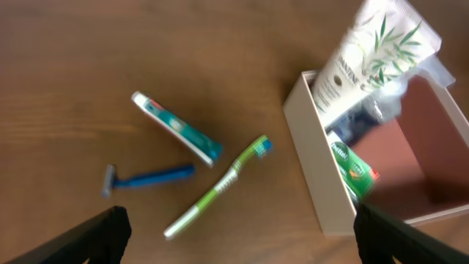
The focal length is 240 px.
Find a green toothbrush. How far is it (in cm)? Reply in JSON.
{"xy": [261, 146], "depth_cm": 34.4}
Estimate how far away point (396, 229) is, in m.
0.071
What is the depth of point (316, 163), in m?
0.297
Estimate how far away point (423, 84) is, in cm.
33.5
